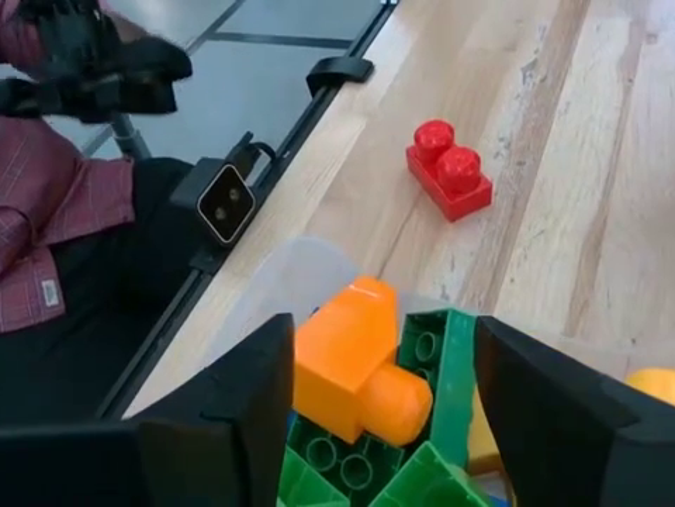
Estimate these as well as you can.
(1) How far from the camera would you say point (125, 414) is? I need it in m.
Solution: Point (125, 414) sits about 0.276m away.
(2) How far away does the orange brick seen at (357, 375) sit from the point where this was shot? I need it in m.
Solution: Maybe 0.167m.
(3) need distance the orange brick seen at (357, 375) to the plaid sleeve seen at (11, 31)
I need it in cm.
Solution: Around 59.4cm.
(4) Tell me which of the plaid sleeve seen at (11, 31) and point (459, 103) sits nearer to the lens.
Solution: The closer one is point (459, 103).
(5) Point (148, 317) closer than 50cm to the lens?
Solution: no
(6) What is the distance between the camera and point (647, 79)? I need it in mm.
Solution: It's about 331mm away.
